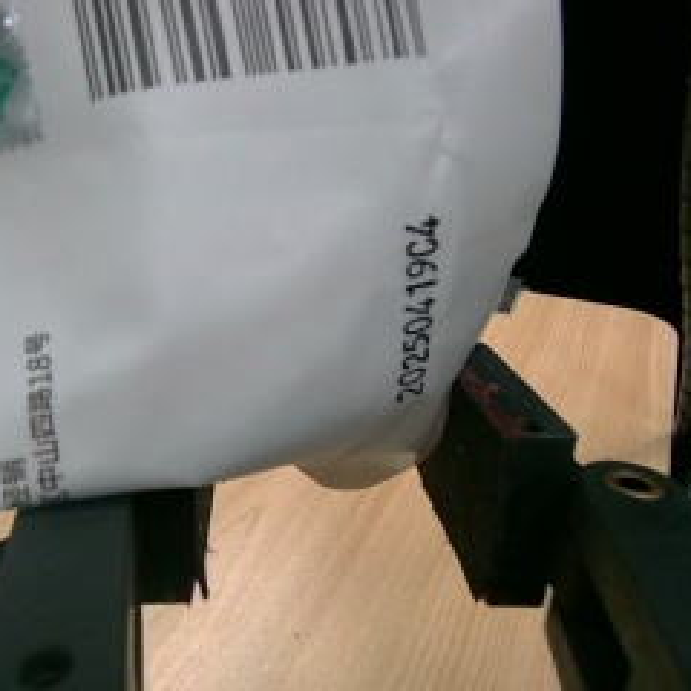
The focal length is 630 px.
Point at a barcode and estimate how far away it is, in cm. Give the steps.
Location: (191, 59)
Opposite edges: (82, 50), (424, 50)
Size in the image = 424 - 82 = 342 px
True size ≈ 3.3 cm
Depth = focal length · true size / size in the image = 630 · 3.3 / 342 = 6.1 cm
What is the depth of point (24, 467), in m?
0.06
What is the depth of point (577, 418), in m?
0.28
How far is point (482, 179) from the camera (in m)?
0.06
